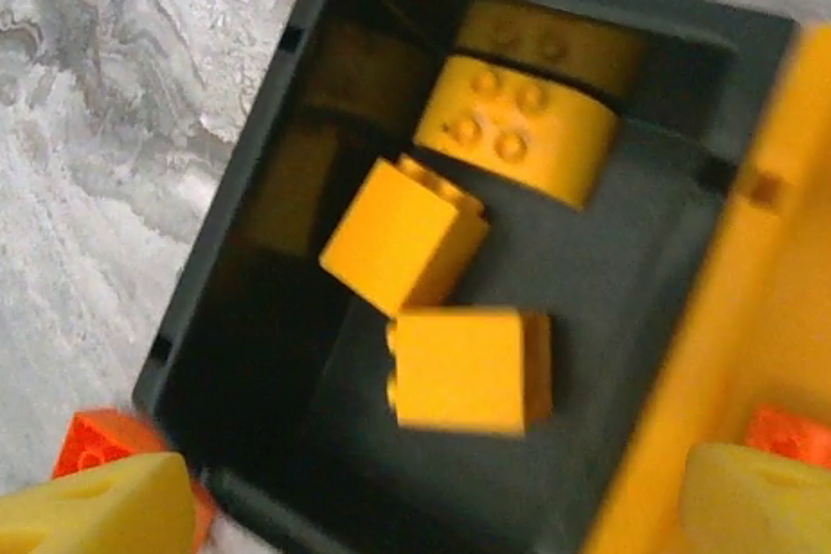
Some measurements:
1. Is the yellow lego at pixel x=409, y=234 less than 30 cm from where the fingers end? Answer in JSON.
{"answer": true}
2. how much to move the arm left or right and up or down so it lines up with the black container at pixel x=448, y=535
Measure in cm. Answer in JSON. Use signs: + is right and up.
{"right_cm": 1, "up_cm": -11}
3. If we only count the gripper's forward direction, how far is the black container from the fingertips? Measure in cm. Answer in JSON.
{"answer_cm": 9}
